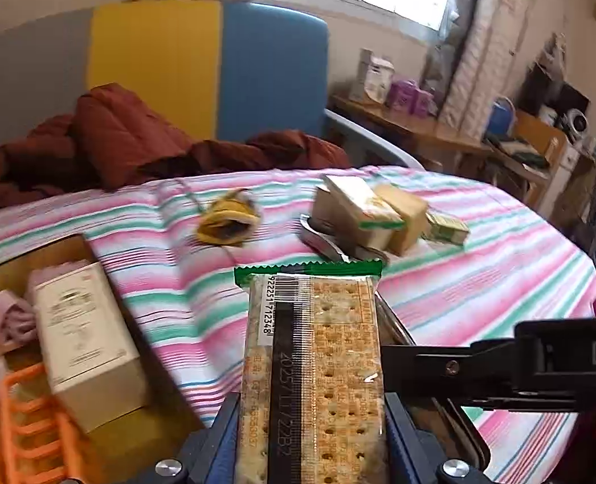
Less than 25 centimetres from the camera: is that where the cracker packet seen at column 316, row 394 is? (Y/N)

Y

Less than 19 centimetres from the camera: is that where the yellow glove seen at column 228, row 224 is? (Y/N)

N

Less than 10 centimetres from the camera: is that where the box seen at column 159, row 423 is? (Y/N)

N

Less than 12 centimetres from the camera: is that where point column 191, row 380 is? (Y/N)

N

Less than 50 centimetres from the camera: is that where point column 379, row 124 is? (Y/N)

N

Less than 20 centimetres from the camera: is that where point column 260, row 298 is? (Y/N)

Y

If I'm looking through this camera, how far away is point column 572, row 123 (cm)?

178.5

